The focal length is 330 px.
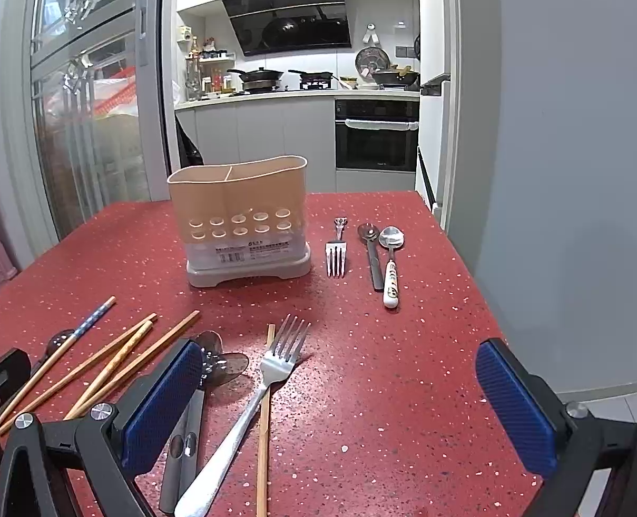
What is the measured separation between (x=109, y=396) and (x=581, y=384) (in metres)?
1.02

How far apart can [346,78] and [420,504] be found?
97.29 inches

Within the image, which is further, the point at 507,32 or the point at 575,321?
the point at 575,321

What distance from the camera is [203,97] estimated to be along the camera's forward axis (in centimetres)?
222.8

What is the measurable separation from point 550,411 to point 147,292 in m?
0.41

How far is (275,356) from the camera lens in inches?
10.04

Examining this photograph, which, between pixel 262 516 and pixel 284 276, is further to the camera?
pixel 284 276

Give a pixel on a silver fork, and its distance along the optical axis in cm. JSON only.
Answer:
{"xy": [251, 411], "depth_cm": 21.5}

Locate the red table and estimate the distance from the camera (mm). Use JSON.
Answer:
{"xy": [398, 363], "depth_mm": 258}

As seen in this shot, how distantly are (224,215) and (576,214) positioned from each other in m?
0.58

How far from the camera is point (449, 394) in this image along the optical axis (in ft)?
0.73

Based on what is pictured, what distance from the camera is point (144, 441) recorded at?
0.07 metres

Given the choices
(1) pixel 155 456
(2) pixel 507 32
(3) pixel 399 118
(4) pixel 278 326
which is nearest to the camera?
(1) pixel 155 456

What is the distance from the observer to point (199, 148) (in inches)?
85.37

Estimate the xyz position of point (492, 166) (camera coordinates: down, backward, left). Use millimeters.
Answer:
(-150, -460, -282)

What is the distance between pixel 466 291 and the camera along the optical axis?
1.095 feet

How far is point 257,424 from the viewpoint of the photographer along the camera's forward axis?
21.0cm

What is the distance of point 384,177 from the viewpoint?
1972 mm

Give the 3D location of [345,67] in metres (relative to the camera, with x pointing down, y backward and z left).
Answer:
(-1.425, -2.121, -0.188)
